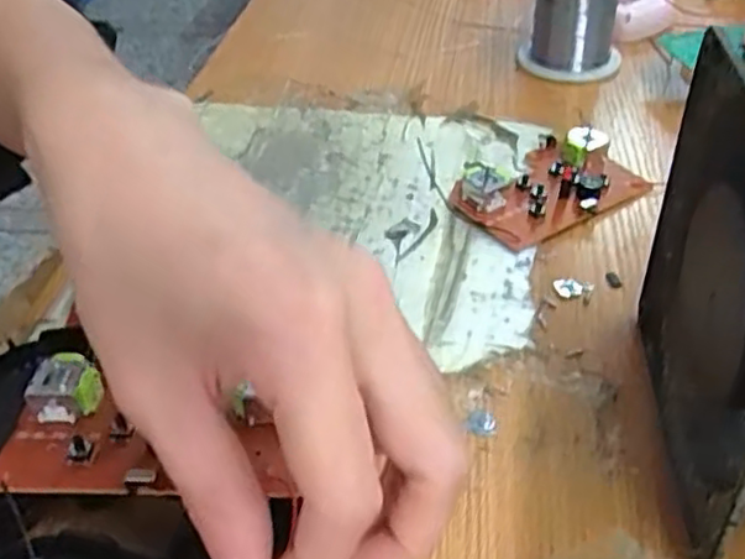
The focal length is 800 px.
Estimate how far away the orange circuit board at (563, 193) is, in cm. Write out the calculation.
Endpoints: (448, 204), (653, 185)
Physical size ≈ 9.8 cm
Apparent size = √((653 − 448)² + (204 − 185)²) = 206 px
Depth = focal length × physical size ÷ apparent size = 800 × 9.8 ÷ 206 = 38.1 cm
